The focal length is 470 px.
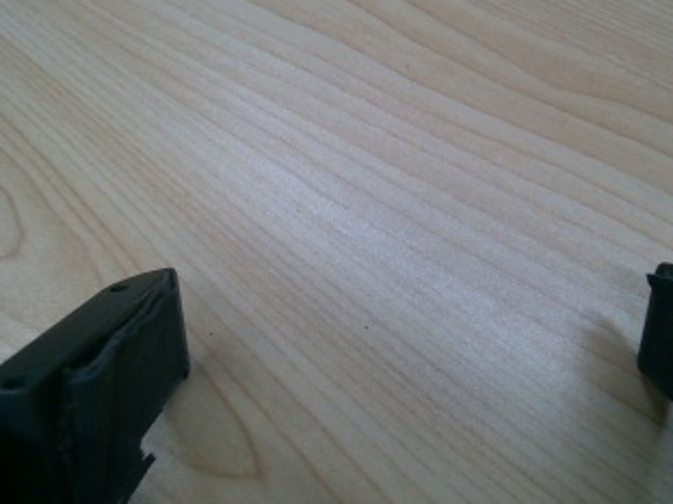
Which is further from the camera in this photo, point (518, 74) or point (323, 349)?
point (518, 74)

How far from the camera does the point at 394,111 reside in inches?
5.30

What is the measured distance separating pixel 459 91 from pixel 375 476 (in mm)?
106

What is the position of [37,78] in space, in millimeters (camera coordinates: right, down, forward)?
(-87, -51, 142)

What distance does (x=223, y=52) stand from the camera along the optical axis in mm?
144

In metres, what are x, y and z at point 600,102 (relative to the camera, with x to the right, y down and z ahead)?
(0.078, -0.044, 0.132)

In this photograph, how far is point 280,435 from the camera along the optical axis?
0.10 meters

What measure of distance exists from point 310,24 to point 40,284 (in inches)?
4.15

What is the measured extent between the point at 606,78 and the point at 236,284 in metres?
0.12

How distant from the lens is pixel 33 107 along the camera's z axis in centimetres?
13.8

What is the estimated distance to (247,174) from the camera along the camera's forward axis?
5.00 inches

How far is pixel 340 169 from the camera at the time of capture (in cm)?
12.7

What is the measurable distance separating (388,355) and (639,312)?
0.06m

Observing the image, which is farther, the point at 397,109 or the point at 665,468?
the point at 397,109

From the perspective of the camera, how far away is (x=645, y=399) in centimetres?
9.8

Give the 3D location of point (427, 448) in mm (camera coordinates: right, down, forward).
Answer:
(19, 41, 98)

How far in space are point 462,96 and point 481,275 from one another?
0.06 m

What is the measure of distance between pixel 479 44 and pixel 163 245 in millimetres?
111

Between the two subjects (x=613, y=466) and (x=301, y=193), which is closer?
(x=613, y=466)

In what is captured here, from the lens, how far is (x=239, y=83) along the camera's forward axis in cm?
13.9

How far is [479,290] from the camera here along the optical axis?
11.1 cm
